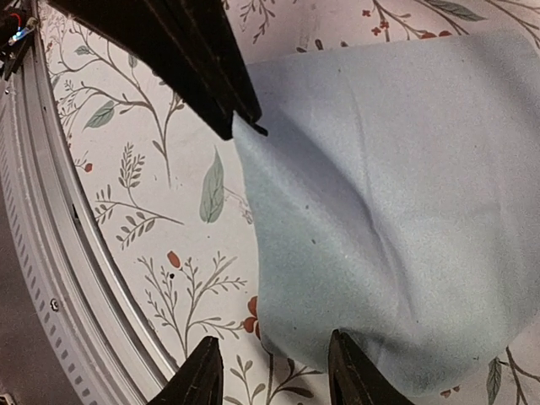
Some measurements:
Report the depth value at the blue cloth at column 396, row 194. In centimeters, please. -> 9.4 centimeters
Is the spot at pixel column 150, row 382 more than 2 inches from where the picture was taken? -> yes
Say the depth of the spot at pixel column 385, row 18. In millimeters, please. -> 96 millimeters
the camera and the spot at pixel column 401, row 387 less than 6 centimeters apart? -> no
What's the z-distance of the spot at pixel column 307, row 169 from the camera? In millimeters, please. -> 101 millimeters
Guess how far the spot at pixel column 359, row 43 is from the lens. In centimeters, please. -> 10.0 centimeters
